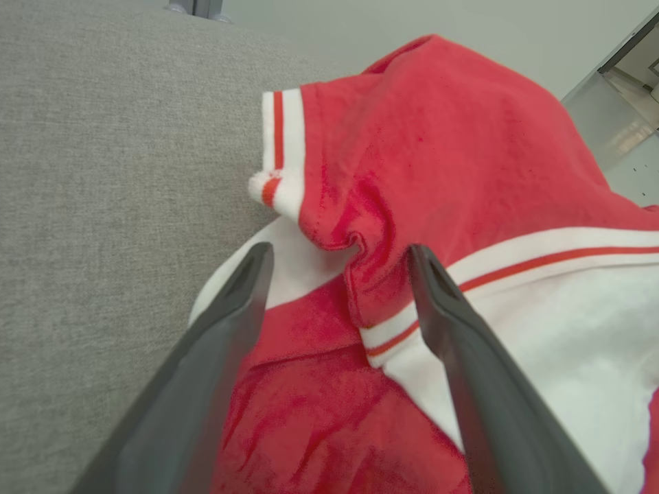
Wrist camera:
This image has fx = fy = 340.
| depth reading for the spot at pixel (397, 307) | 10.4 centimeters. |
| camera-to-spot at pixel (258, 462) distance | 9.0 centimeters. |
| camera depth of the spot at pixel (403, 118) | 10.3 centimeters. |
| the spot at pixel (476, 88) depth | 11.4 centimeters. |
| the spot at pixel (350, 329) camera distance | 10.6 centimeters. |
| the spot at pixel (167, 346) camera depth | 12.0 centimeters. |
